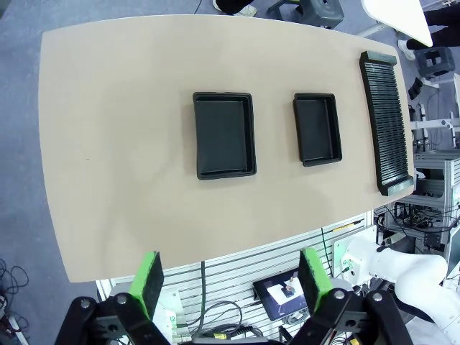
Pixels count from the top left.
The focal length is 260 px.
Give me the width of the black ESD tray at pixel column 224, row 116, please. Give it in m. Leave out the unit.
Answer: 0.129
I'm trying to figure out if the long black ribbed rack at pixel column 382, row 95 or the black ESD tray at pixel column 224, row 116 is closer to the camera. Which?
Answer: black ESD tray
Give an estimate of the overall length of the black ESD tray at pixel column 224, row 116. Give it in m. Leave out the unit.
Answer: 0.188
